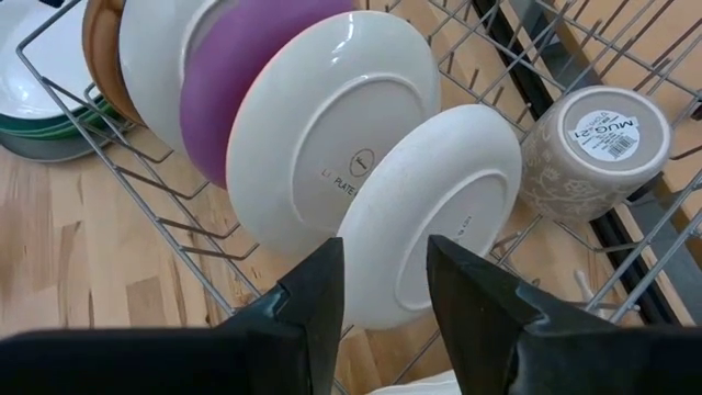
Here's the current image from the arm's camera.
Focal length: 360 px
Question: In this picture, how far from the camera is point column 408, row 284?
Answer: Roughly 23.8 cm.

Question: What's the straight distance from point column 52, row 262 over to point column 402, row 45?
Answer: Roughly 50.1 cm.

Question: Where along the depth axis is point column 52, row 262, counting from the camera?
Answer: Roughly 45.1 cm.

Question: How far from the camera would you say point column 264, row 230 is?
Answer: Roughly 26.0 cm.

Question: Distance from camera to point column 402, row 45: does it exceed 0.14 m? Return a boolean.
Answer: True

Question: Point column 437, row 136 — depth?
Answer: Roughly 21.4 cm.

